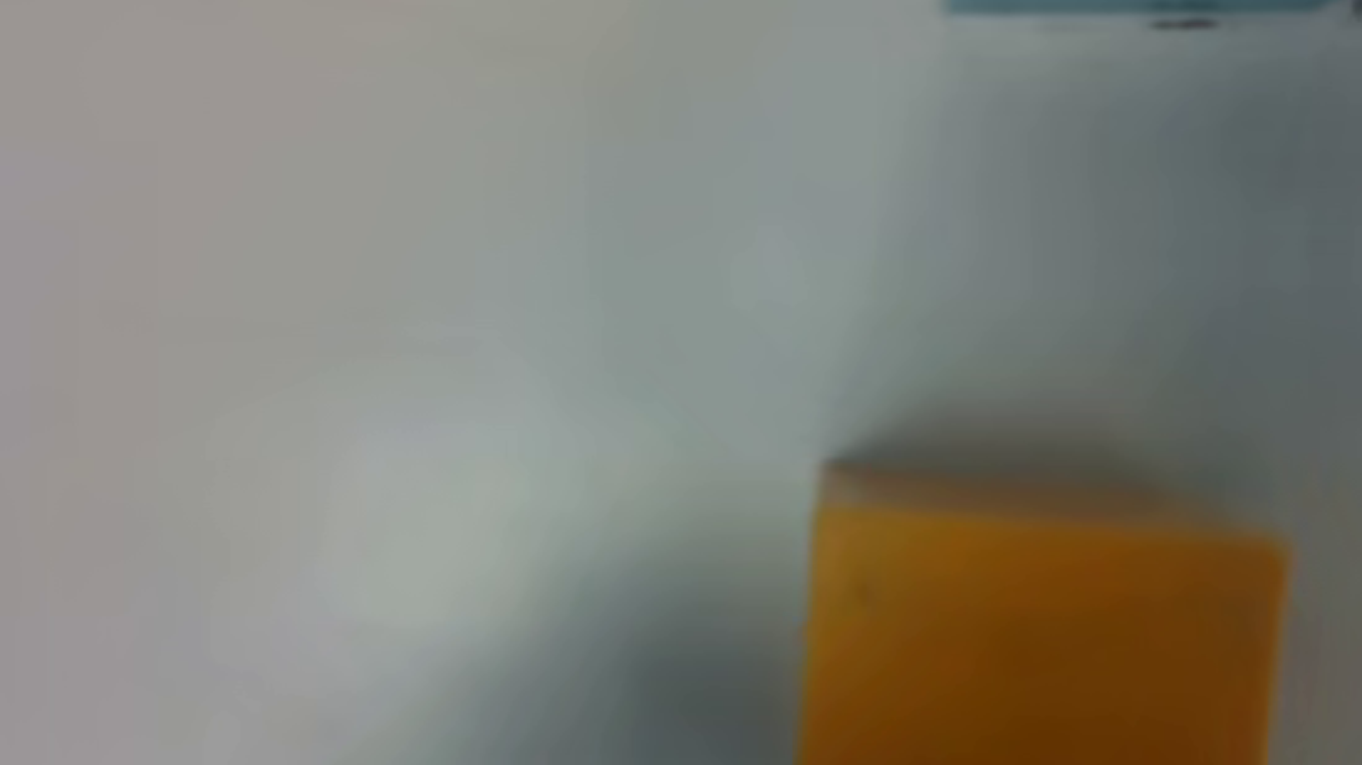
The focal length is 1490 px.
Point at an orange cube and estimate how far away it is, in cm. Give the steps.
Position in the image: (1028, 739)
Edges: (803, 709), (1267, 745)
Apparent size = √((1267 − 803)² + (745 − 709)²) = 465 px
True size ≈ 4.0 cm
Depth = focal length × true size / apparent size = 1490 × 4.0 / 465 = 12.8 cm
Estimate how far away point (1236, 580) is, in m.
0.126
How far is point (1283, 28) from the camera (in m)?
0.157
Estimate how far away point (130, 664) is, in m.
0.169
